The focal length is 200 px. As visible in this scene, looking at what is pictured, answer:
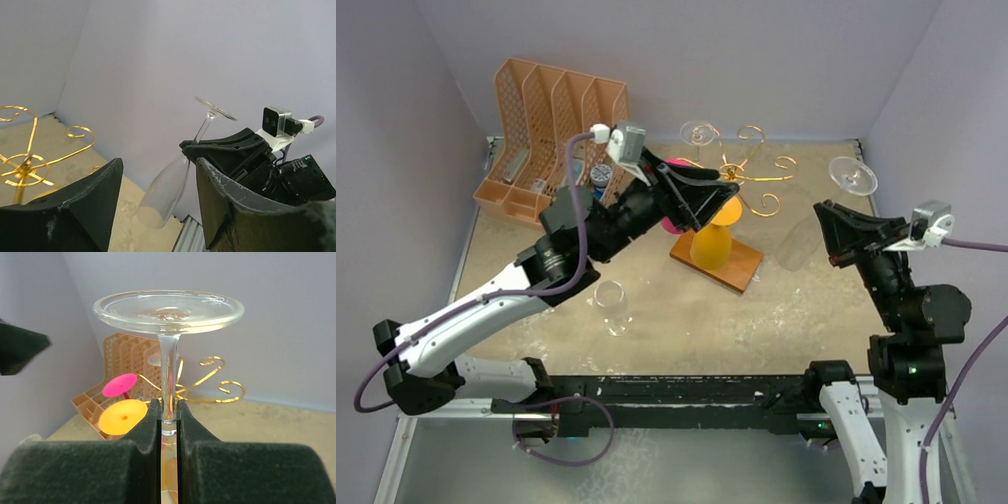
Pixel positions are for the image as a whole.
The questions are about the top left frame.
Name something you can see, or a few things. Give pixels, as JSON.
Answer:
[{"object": "held glass", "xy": [170, 191]}]

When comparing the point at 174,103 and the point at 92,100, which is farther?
the point at 92,100

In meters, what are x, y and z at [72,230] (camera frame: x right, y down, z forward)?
(-0.034, 0.036, 0.070)

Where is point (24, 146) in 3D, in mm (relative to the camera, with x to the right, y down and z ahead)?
(-495, 62, 684)

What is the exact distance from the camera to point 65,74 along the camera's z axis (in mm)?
834

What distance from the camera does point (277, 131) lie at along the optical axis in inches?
12.10

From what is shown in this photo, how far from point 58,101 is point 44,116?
91 mm

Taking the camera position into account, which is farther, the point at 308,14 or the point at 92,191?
the point at 308,14

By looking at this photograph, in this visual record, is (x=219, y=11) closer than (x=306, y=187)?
No

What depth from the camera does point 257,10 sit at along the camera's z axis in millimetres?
565

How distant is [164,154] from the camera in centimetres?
77.2

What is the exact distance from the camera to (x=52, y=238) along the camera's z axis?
0.192 ft

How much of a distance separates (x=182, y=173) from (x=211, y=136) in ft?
1.40

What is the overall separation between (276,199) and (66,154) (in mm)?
696

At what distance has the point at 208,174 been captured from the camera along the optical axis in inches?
4.31

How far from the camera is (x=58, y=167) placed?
0.69 metres

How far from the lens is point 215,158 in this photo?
0.987 ft

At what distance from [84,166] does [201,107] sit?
0.48m
